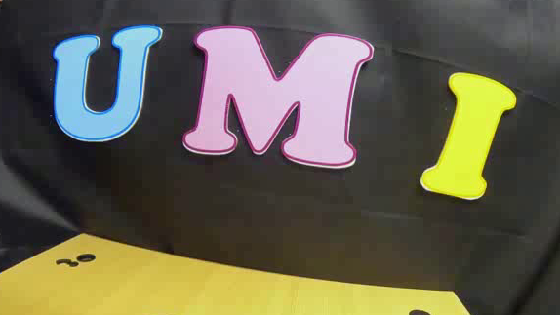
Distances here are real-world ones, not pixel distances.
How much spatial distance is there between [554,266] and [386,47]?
0.740 m

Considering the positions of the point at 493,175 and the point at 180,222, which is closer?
the point at 493,175

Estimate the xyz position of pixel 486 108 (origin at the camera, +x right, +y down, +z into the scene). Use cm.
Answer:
(43.7, -14.2, 56.9)

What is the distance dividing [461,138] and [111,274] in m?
0.860

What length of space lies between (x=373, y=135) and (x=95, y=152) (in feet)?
2.179

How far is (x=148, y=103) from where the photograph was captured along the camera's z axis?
0.664 m

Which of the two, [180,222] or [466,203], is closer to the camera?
[466,203]

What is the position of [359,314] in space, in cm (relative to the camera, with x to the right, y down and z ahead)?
(15.7, 34.9, 53.5)

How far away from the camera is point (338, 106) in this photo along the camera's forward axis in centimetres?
63.0

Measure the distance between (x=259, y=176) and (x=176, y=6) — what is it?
1.586ft

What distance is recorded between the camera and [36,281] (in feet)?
1.687

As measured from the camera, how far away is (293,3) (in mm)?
589

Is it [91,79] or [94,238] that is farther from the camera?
[94,238]

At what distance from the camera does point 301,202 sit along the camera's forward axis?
683 mm

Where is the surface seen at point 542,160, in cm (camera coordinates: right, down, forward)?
(62.5, -2.9, 56.3)

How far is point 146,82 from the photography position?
0.651 m

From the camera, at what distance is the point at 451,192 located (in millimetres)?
620

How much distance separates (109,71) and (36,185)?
0.469 m

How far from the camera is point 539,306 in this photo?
1.701ft

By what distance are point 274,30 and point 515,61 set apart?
1.768ft

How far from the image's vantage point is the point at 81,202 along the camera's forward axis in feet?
2.452
